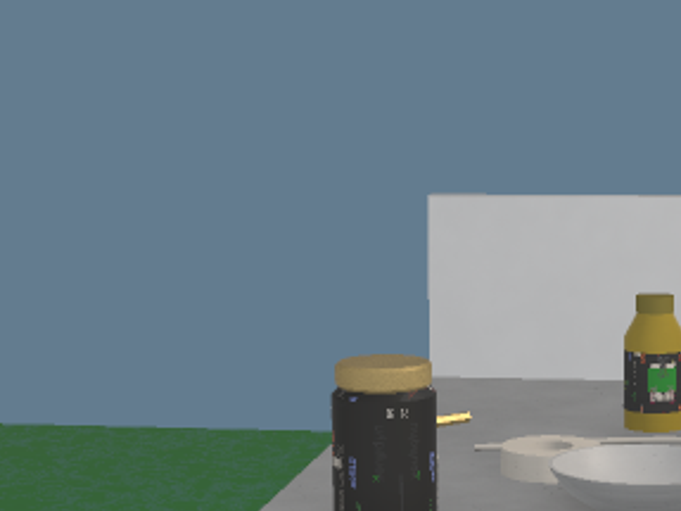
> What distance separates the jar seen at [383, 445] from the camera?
1.16 m
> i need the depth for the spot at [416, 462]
1.16 m
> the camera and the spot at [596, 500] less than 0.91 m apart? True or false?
false
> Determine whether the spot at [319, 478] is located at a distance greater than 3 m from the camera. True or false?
false
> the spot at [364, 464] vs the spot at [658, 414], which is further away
the spot at [658, 414]
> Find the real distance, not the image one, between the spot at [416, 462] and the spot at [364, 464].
0.03 m
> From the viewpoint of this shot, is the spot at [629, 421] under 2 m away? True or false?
true
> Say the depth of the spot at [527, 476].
1.31 m
